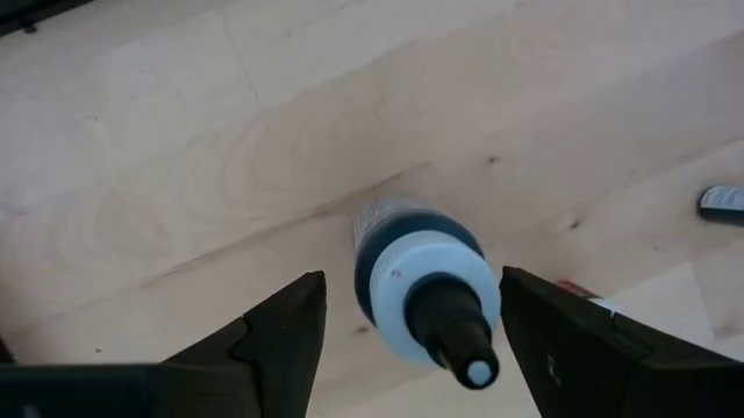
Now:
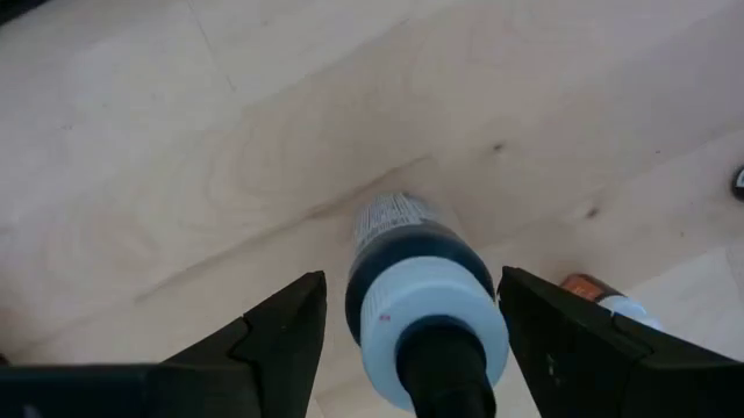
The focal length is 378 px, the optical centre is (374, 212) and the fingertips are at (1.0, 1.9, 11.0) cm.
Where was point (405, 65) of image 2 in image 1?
[412, 80]
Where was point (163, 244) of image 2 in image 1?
[171, 234]
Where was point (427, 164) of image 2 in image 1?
[427, 171]
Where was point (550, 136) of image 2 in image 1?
[540, 152]
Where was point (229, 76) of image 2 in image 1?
[250, 79]
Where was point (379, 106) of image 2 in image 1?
[386, 116]
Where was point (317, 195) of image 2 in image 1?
[323, 195]
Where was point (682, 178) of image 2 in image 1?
[656, 196]
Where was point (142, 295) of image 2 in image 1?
[146, 283]
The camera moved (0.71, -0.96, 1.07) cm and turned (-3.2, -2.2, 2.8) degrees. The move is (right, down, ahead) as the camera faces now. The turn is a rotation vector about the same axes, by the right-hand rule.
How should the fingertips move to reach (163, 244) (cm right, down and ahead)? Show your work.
In image 1: (171, 234)
Lens distortion: small
Corrected for the turn = (171, 234) rotated by (3.2, 2.2, -2.8) degrees = (191, 222)
Parallax in x = 191 - 163 = 28 px
Pixels from centre = 191 - 374 = -183 px
Depth = (focal length * move right - pixels from centre * move ahead) / parallax = (378 * 0.71 - (-183) * 1.07) / 28 = (268.38 - (-195.81)) / 28 = 464.19 / 28 = 16.6 cm
Right of the camera = (x - centre x) * depth / focal length = (163 - 374) * 16.6 / 378 = -9.3 cm
Down from the camera = (y - centre y) * depth / focal length = (244 - 212) * 16.6 / 378 = 1.4 cm
From the fingertips = (right, down, depth) - fingertips = (-9.3, 1.4, 16.6) - (1.0, 1.9, 11.0) = (-10.3, -0.5, 5.6) cm
Would the fingertips close on that exact spot? no
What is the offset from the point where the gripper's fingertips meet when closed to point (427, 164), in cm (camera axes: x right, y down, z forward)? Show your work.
In image 1: (427, 171)
Lens distortion: small
Corrected for the turn = (427, 171) rotated by (3.2, 2.2, -2.8) degrees = (440, 146)
Parallax in y = 146 - 164 = -18 px
Pixels from centre = 146 - 212 = -66 px
Depth = (focal length * move down - pixels from centre * move ahead) / parallax = (378 * (-0.96) - (-66) * 1.07) / (-18) = (-362.88 - (-70.62)) / (-18) = -292.26 / (-18) = 16.2 cm
Right of the camera = (x - centre x) * depth / focal length = (427 - 374) * 16.2 / 378 = 2.3 cm
Down from the camera = (y - centre y) * depth / focal length = (164 - 212) * 16.2 / 378 = -2.1 cm
From the fingertips = (right, down, depth) - fingertips = (2.3, -2.1, 16.2) - (1.0, 1.9, 11.0) = (1.3, -4.0, 5.2) cm
Would the fingertips close on that exact spot? no
